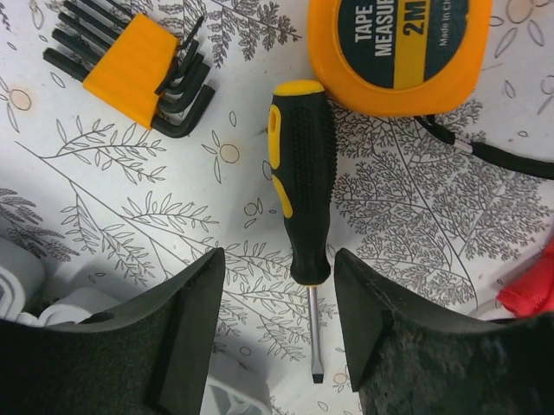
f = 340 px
I'd like the distance from the camera to the spot at pixel column 486, row 167. Measure in centimeters. Return JSON.
=> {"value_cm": 14.1}
What's the distance to the spot at pixel column 251, row 73 from the camera position? Measure in centimeters. Return JSON.
=> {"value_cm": 13.1}
Would you say the spot at pixel column 470, row 78 or the spot at pixel column 462, row 142 is farther from the camera? Return JSON.
=> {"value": "spot at pixel column 462, row 142"}
Between the spot at pixel column 500, row 60 and the spot at pixel column 397, row 232, what's closest to the camera? Return JSON.
=> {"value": "spot at pixel column 500, row 60"}
How far does the camera sit from the spot at pixel column 411, row 253? Measure in centimeters. Return JSON.
=> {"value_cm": 15.7}
Give an estimate of the distance between the spot at pixel column 500, row 60 and the spot at pixel column 411, row 253. Measure in centimeters. Return JSON.
=> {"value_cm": 8.6}
